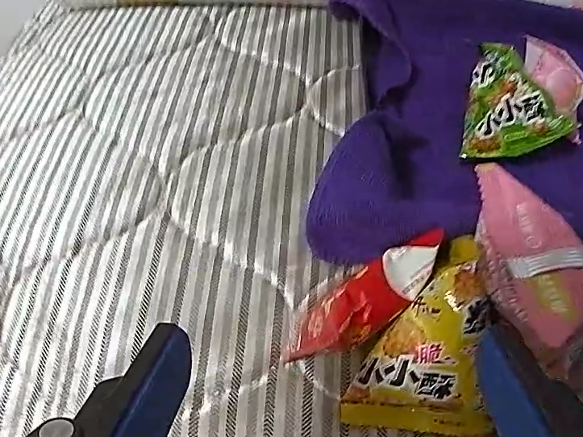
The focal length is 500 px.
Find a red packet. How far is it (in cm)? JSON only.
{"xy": [339, 322], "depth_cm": 17.5}
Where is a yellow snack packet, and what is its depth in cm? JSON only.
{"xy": [415, 380], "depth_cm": 18.4}
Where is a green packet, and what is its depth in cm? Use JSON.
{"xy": [514, 118], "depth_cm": 25.7}
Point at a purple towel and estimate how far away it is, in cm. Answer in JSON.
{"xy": [393, 180], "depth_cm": 22.7}
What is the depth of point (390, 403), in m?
0.190
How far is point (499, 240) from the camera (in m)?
0.183
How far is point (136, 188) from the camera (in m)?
0.258
